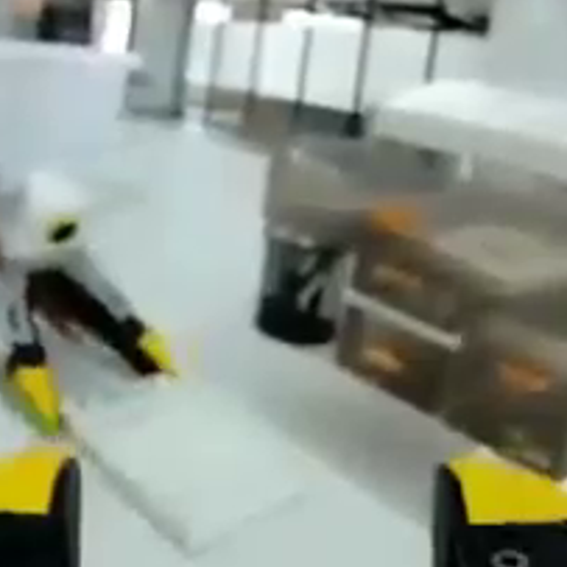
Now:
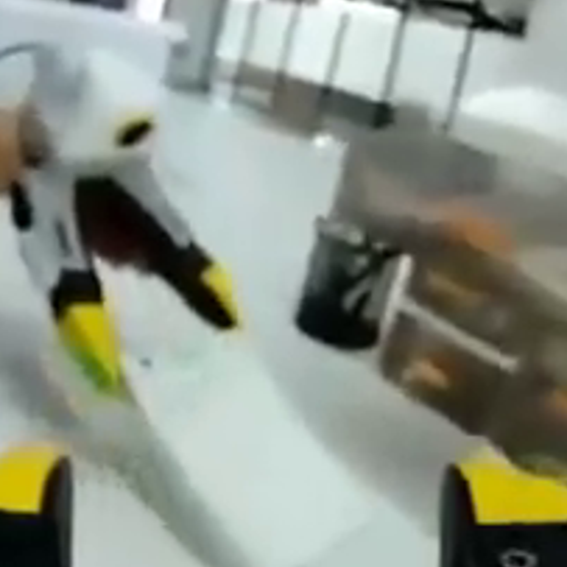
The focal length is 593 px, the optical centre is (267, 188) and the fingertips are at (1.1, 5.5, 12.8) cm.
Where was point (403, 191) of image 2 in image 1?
[340, 190]
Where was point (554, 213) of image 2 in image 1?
[473, 192]
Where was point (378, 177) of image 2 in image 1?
[315, 180]
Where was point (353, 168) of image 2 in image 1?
[279, 176]
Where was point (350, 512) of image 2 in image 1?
[304, 484]
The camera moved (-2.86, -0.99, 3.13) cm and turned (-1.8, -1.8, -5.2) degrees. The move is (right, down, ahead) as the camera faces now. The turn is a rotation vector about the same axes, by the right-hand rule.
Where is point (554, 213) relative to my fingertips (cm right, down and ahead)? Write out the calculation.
Match in image 1: (473, 192)
Lens distortion: too large to triangulate
Depth by eye: about 24.5 cm
Right of the camera: about 12.9 cm
Down from the camera: about 1.1 cm
Offset = (right, down, depth) - fingertips = (12.9, 1.1, 24.5) - (1.1, 5.5, 12.8) = (11.8, -4.4, 11.7) cm
Between the fingers? no
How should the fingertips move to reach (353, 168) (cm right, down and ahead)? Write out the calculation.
Match in image 1: (279, 176)
Lens distortion: small
Corrected for the turn = (279, 176) rotated by (1.8, 1.8, 5.2) degrees = (300, 159)
Shift in x = 300 - 353 = -53 px
Pixels from centre = 300 - 267 = 33 px
Depth = (focal length * move right - pixels from centre * move ahead) / shift = (593 * (-2.86) - 33 * 3.13) / (-53) = (-1695.98 - 103.29) / (-53) = -1799.27 / (-53) = 33.9 cm
Right of the camera = (x - centre x) * depth / focal length = (353 - 267) * 33.9 / 593 = 4.9 cm
Down from the camera = (y - centre y) * depth / focal length = (168 - 188) * 33.9 / 593 = -1.1 cm
Offset = (right, down, depth) - fingertips = (4.9, -1.1, 33.9) - (1.1, 5.5, 12.8) = (3.8, -6.6, 21.1) cm
Between the fingers? no
